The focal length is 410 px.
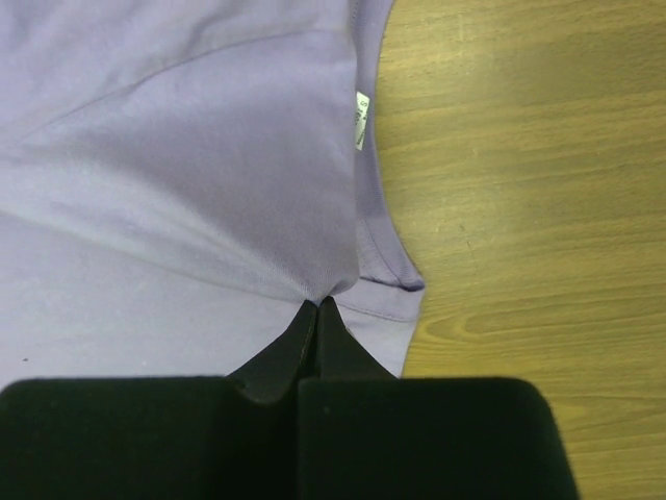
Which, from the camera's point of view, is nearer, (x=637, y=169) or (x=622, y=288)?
(x=637, y=169)

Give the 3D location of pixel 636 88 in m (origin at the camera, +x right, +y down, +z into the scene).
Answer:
(0.152, -0.083, 0.205)

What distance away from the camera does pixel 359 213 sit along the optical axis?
23.4cm

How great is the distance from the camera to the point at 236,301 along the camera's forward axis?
25.9 centimetres

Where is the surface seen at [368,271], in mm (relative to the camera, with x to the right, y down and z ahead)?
(20, 11, 246)

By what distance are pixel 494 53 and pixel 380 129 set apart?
2.63 inches

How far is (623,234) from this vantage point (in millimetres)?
231

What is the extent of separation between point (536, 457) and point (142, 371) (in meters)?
0.299

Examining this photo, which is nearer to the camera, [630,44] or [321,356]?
[321,356]

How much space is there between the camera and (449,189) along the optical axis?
228 millimetres

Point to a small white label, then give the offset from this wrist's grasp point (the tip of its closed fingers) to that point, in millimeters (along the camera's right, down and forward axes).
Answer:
(361, 117), offset (19, -90, 65)

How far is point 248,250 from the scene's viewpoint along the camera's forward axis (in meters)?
0.226

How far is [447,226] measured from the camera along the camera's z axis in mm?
236

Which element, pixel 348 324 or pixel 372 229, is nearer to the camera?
pixel 372 229

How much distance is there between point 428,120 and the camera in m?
0.216

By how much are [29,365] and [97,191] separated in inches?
5.89

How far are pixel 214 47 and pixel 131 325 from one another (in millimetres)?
179

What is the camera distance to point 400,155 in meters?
0.223
